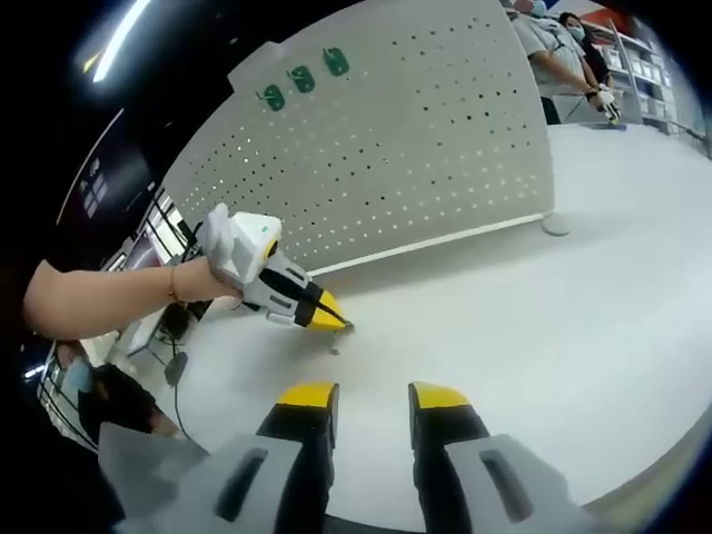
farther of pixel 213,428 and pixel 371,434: pixel 213,428
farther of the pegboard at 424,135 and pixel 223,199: pixel 223,199
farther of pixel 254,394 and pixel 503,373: pixel 254,394
